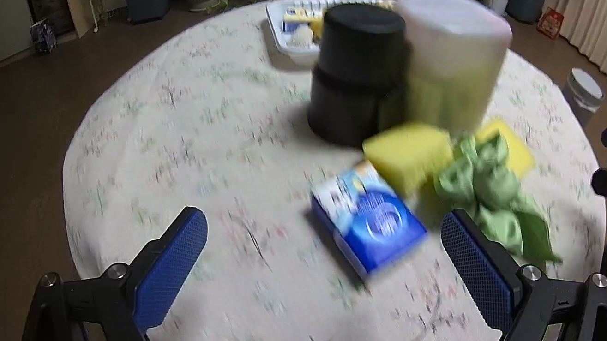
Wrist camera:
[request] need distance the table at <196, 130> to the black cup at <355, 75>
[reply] 0.164 meters
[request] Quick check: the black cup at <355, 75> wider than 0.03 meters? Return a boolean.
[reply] true
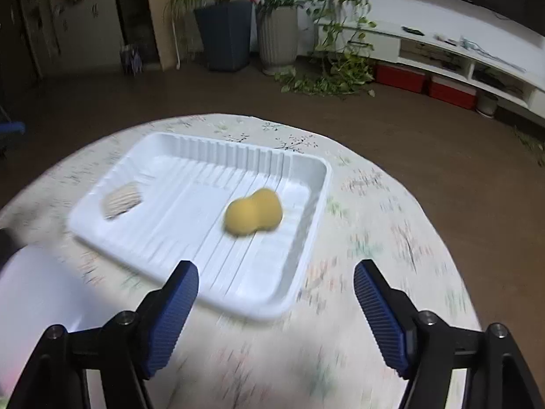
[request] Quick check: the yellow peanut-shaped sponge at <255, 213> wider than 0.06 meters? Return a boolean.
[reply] false
